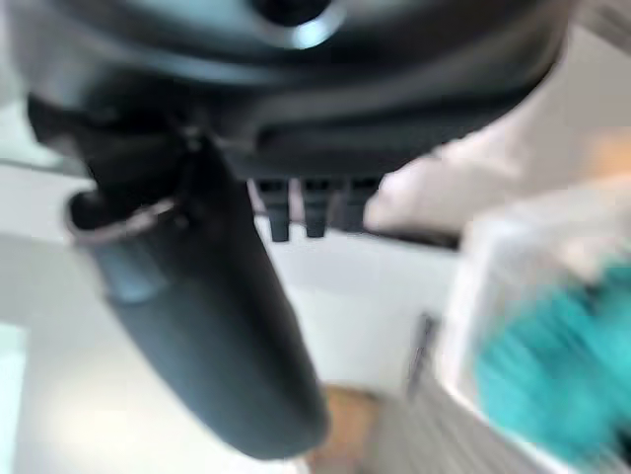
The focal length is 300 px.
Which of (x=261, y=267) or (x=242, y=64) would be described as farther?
(x=261, y=267)

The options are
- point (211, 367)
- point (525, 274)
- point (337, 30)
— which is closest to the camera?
point (337, 30)

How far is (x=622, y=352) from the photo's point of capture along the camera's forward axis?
0.628ft

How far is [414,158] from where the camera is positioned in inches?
2.52

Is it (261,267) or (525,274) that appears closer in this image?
(261,267)

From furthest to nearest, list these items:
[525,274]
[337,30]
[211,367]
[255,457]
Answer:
[525,274], [255,457], [211,367], [337,30]

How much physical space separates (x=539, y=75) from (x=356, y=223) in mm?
65

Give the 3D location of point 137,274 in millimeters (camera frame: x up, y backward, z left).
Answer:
(-5, -50, 30)

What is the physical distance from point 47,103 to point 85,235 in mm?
22

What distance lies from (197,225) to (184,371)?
3.1 centimetres

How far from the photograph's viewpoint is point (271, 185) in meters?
0.10

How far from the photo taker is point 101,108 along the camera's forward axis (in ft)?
0.16

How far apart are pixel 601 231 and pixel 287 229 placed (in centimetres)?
37.5

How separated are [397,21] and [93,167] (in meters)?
0.05

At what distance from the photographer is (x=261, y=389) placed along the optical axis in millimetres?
67

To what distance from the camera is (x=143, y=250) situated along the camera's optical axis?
4.9cm

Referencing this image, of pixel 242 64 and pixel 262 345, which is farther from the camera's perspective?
pixel 262 345

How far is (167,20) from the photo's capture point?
0.04 metres

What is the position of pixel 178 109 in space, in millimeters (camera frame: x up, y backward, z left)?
(22, -49, 22)

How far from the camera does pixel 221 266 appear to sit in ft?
0.18

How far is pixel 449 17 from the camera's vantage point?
0.04 m

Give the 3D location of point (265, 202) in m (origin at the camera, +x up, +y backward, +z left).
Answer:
(0.016, -0.109, 0.018)
